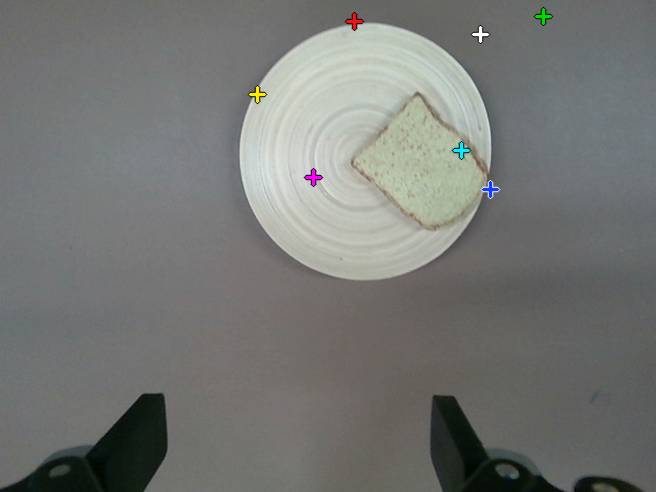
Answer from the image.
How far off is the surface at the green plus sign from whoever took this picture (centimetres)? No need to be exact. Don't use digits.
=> Fifty-four centimetres
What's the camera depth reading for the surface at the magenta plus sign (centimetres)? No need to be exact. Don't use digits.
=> Fifty-eight centimetres
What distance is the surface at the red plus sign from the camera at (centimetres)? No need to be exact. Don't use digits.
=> Fifty-six centimetres
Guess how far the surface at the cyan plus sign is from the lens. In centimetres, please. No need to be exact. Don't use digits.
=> Fifty-two centimetres
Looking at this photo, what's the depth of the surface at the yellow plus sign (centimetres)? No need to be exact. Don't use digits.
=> Fifty-four centimetres
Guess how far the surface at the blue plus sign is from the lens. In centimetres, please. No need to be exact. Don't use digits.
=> Fifty-eight centimetres
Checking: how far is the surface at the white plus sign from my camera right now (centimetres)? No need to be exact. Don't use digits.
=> Fifty-five centimetres
